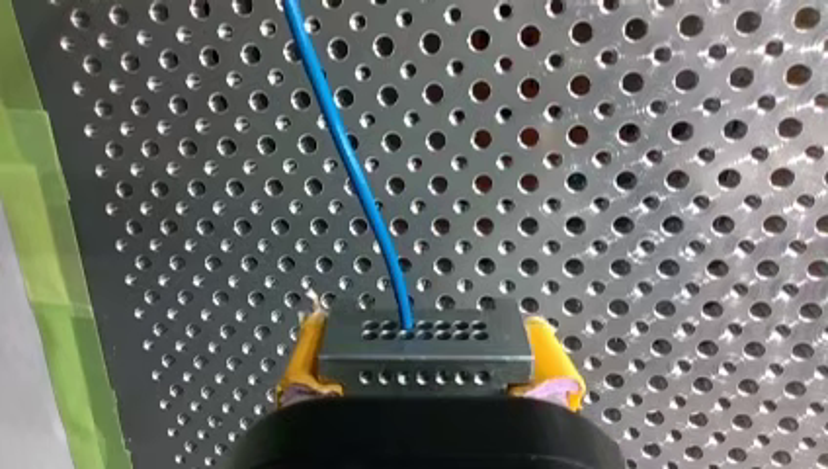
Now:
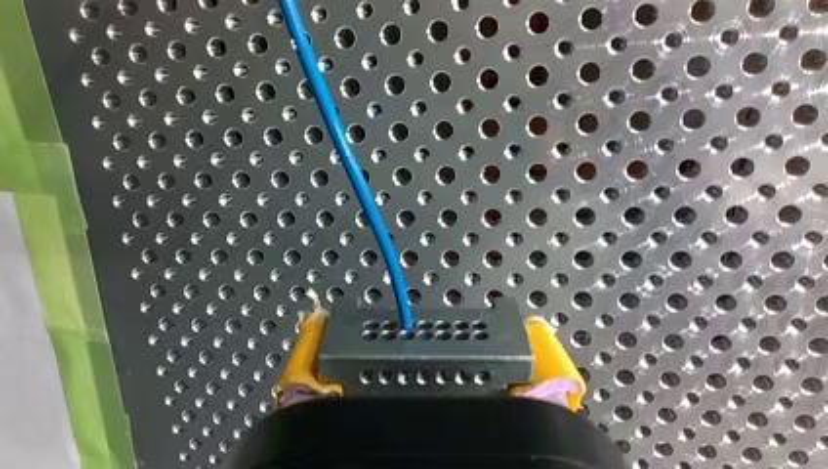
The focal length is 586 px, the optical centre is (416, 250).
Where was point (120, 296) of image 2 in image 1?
[112, 301]
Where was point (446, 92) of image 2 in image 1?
[438, 104]
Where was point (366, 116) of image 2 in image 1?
[359, 126]
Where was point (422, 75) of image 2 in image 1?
[415, 86]
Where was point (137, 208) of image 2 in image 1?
[131, 215]
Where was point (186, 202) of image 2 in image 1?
[179, 209]
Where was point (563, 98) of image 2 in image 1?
[554, 110]
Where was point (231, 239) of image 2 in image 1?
[225, 246]
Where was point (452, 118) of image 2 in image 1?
[444, 128]
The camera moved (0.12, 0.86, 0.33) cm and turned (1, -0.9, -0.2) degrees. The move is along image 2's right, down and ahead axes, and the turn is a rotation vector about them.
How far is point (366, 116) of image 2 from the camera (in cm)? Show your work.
Same point in image 1: (359, 126)
Lens distortion: small
Corrected for the turn = (359, 126) rotated by (-1, 0.9, 0.2) degrees = (369, 137)
Shift in y = 137 - 116 = 21 px
Pixels from centre = 137 - 250 = -113 px
Depth = (focal length * move down - pixels from centre * move ahead) / shift = (586 * 0.86 - (-113) * 0.33) / 21 = (503.96 - (-37.29)) / 21 = 541.25 / 21 = 25.8 cm
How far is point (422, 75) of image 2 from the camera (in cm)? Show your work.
Same point in image 1: (415, 86)
Lens distortion: small
Corrected for the turn = (415, 86) rotated by (-1, 0.9, 0.2) degrees = (425, 97)
Shift in y = 97 - 75 = 22 px
Pixels from centre = 97 - 250 = -153 px
Depth = (focal length * move down - pixels from centre * move ahead) / shift = (586 * 0.86 - (-153) * 0.33) / 22 = (503.96 - (-50.49)) / 22 = 554.45 / 22 = 25.2 cm
